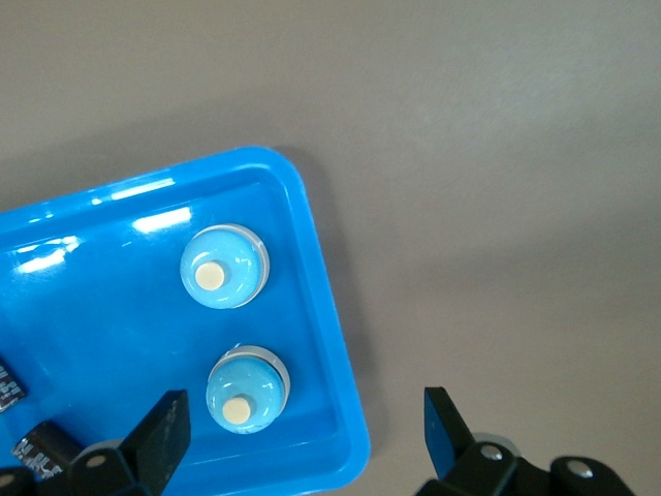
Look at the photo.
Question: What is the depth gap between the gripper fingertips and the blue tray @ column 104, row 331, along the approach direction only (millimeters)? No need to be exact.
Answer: about 162 mm

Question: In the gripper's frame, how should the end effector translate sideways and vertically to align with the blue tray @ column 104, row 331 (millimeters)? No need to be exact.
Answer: left by 175 mm and down by 26 mm

